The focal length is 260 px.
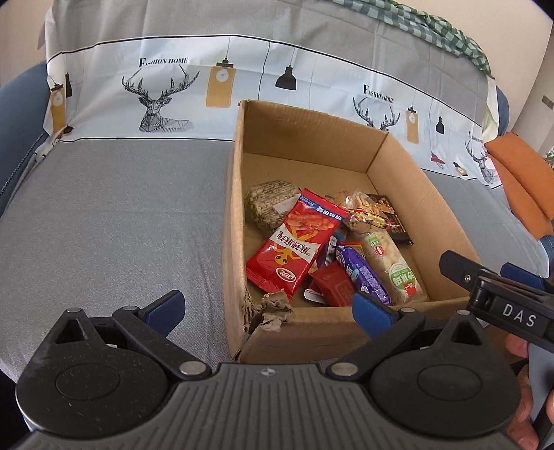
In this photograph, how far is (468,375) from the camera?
0.04 meters

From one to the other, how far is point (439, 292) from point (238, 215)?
0.29 m

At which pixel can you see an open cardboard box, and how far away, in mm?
(239, 215), 198 mm

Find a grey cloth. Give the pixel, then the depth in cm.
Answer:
(114, 222), 31.2 cm

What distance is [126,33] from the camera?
0.40 metres

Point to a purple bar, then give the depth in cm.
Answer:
(364,273), 27.0 cm

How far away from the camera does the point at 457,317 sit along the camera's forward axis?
0.08 meters

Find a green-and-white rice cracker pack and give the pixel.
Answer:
(395, 263)

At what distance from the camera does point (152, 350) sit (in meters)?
0.07

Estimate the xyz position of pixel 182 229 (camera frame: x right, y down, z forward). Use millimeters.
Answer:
(-117, -3, 332)

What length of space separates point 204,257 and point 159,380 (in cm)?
26.3

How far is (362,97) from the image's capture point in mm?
634

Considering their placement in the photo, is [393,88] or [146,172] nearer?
[146,172]

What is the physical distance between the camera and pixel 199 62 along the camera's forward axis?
47.4 cm

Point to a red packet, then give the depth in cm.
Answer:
(294, 242), 28.5 cm

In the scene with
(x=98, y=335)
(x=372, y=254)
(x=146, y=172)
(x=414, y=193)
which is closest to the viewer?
(x=98, y=335)

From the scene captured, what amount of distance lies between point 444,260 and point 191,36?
64.2cm

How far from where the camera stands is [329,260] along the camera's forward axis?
0.991ft

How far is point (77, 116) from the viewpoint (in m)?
0.45

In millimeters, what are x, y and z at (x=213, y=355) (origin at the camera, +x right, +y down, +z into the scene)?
(-57, 122, 231)

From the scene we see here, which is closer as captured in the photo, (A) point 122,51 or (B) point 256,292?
(B) point 256,292

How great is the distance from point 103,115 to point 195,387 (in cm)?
63.4
